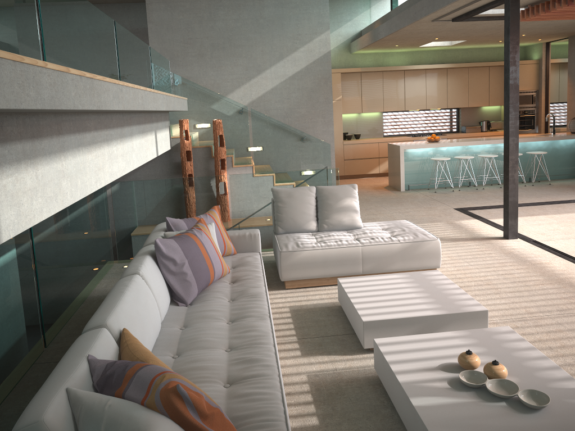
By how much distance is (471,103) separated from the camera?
11826mm

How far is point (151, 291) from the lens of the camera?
3.20 metres

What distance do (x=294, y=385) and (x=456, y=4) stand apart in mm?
5315

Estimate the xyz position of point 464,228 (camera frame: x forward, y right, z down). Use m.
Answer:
(6.75, 2.39, 0.17)

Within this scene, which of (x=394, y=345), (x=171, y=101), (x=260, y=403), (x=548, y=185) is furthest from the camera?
(x=548, y=185)

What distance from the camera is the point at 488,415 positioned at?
7.95 ft

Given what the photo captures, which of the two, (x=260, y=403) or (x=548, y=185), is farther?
(x=548, y=185)

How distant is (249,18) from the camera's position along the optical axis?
879 cm

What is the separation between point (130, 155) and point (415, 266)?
9.76 feet

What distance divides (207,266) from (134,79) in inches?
85.5

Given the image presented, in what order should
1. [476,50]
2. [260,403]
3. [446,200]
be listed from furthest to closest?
[476,50]
[446,200]
[260,403]

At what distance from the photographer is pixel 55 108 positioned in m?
2.11

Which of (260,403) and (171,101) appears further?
(171,101)

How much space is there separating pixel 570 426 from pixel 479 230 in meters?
4.56

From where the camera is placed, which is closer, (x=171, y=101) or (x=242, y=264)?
(x=242, y=264)

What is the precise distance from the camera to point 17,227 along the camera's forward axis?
2.36 metres

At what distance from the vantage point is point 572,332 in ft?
12.2

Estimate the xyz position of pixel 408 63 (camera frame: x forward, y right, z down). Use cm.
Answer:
(1187, 295, -370)

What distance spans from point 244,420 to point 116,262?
4267 millimetres

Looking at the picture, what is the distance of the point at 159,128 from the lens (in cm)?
668

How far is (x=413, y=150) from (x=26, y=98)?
8.73 metres

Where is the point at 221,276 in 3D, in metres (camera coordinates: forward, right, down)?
(4.01, -0.52, 0.48)

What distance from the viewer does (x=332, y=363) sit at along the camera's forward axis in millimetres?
3457
